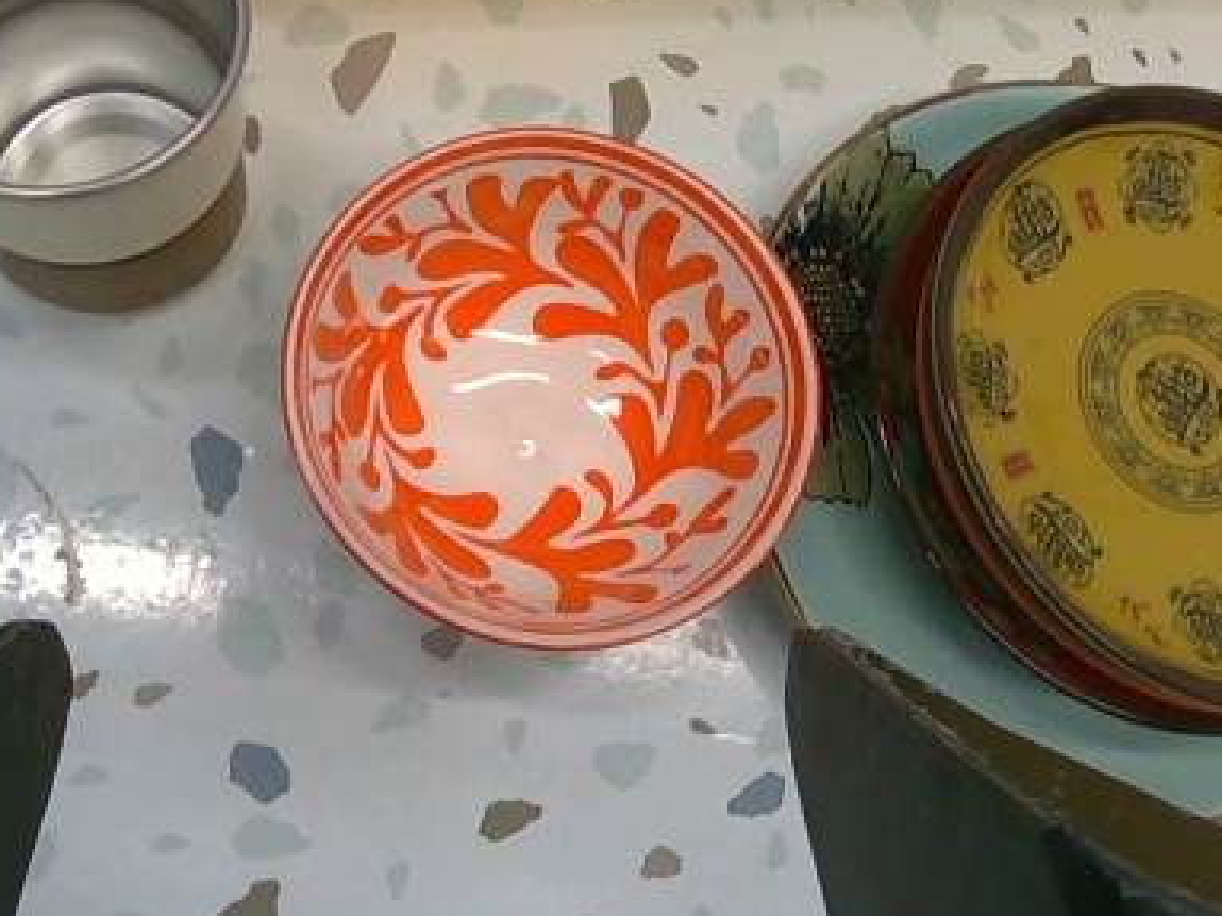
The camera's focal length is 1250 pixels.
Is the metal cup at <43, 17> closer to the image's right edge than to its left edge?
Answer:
No.
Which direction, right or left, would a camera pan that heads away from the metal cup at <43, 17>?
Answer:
Right.
